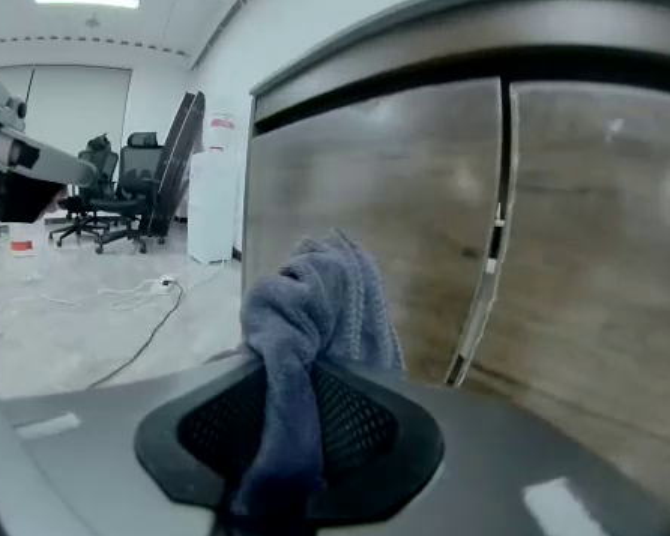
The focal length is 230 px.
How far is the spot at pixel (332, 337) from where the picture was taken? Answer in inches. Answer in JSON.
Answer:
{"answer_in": 4.2}
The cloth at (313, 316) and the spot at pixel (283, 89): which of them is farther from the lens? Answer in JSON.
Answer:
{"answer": "spot at pixel (283, 89)"}
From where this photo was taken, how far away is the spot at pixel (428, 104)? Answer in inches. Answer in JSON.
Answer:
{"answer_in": 6.3}
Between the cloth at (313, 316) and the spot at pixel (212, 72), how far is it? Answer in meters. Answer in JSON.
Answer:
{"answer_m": 3.152}
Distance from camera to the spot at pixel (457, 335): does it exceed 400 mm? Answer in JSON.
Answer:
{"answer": false}
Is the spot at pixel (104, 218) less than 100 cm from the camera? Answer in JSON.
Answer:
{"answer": false}
